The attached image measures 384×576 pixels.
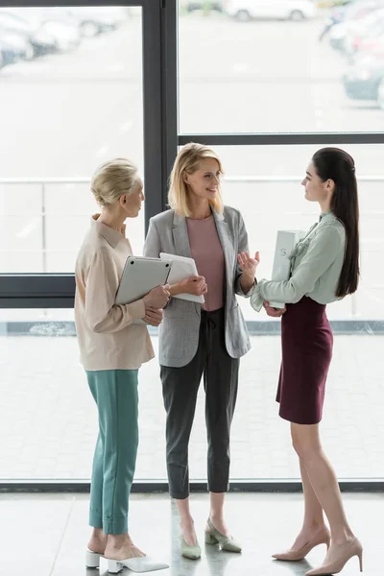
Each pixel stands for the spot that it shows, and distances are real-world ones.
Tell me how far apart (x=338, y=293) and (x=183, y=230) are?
2.35 feet

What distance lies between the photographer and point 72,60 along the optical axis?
6.73 metres

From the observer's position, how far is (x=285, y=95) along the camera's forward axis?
22.4ft

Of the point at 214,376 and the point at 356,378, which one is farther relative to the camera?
the point at 356,378

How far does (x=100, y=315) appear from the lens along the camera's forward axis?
5.35 m

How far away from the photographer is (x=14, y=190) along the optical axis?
6.91 meters

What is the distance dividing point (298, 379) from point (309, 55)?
5.78 ft

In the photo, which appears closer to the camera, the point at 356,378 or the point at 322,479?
the point at 322,479

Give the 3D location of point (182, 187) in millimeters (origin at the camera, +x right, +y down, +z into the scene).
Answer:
(-35, -390, 5917)

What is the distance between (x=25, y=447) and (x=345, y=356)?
1586 mm

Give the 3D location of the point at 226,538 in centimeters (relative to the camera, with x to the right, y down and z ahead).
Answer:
(14, 100, 612)

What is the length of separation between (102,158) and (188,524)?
1.77 m

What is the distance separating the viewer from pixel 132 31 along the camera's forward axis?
6.68 m

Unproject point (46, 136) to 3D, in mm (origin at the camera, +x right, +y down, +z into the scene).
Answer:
(-653, -679, 6837)

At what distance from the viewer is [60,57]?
673 cm

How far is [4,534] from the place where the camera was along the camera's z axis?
633 cm

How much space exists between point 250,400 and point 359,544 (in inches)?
66.8

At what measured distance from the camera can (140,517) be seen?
21.7 ft

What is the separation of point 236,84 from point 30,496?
2121mm

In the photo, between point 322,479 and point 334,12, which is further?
point 334,12

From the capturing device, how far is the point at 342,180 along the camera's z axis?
5.46 meters
